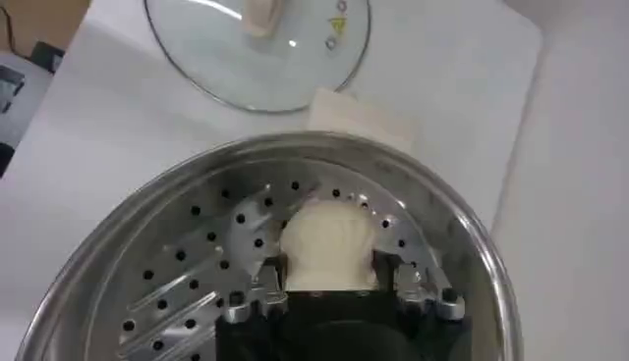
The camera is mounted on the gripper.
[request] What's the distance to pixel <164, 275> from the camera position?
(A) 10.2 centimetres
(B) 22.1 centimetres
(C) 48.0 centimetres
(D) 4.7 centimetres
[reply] B
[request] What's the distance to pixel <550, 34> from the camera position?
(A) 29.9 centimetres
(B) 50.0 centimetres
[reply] B
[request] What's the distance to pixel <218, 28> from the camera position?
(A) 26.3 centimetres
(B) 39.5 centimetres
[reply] B
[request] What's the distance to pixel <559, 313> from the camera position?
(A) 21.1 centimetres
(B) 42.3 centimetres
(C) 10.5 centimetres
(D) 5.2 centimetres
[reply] B
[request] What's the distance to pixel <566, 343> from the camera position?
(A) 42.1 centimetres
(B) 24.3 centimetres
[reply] A
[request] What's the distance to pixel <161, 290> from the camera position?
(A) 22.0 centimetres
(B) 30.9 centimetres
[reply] A
